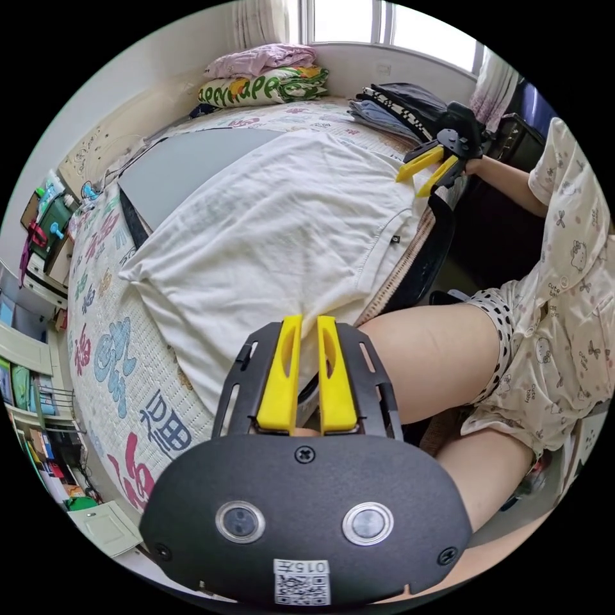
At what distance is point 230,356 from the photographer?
241 mm

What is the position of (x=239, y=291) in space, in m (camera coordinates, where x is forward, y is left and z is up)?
(0.260, 0.105, 0.033)

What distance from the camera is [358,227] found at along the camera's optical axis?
0.929 feet

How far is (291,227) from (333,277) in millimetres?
109

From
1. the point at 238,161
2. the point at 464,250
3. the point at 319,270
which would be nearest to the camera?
the point at 319,270

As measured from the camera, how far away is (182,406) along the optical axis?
0.229 m

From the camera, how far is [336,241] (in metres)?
0.273

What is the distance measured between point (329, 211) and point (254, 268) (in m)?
0.165

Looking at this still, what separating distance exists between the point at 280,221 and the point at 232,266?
0.109 meters

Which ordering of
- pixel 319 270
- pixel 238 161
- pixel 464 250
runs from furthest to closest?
pixel 464 250 → pixel 238 161 → pixel 319 270

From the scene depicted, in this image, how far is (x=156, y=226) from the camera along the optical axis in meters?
0.322

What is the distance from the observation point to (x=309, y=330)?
24.1 centimetres

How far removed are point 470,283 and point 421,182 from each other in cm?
108.3

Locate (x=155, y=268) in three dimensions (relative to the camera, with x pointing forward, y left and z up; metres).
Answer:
(0.278, 0.311, 0.091)

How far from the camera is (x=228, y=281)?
262 millimetres

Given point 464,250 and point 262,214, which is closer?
point 262,214

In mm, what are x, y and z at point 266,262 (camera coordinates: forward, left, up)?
(266, 66, 78)

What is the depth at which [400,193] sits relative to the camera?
1.013 ft

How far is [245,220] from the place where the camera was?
0.909 ft

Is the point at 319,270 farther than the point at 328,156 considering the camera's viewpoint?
No

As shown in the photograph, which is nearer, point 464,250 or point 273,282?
point 273,282

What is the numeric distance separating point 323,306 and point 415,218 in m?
0.293

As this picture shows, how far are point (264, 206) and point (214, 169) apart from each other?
32.9 centimetres
